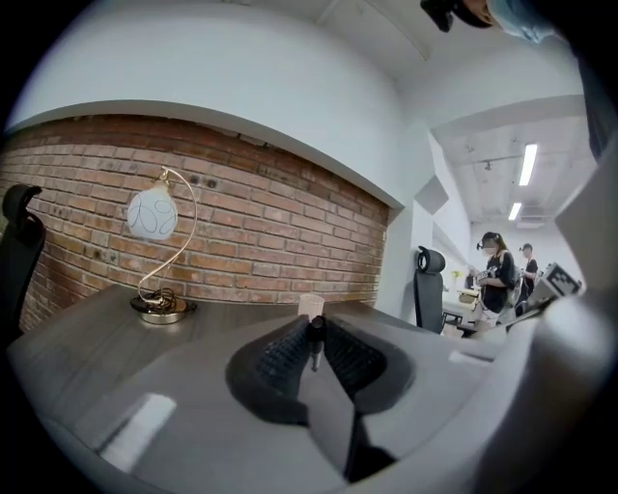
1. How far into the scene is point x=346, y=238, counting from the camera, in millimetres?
Looks like 792 millimetres.
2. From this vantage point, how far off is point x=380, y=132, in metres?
About 0.753 metres.
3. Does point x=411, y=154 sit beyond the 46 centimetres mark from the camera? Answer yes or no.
Yes
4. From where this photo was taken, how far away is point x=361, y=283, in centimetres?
Looks like 86.9 centimetres.
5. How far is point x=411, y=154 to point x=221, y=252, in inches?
Around 51.7 inches, point to point.
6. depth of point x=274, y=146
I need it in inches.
22.6 inches.
